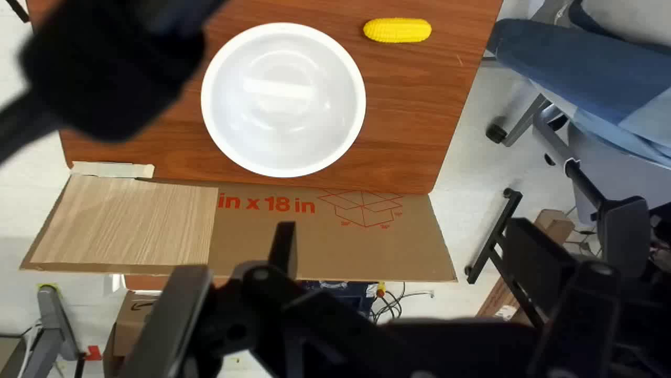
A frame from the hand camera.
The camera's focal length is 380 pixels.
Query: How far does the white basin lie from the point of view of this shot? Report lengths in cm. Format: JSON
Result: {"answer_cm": 55.5}
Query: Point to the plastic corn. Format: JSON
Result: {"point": [398, 30]}
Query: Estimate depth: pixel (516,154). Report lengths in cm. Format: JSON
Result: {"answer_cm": 163.6}
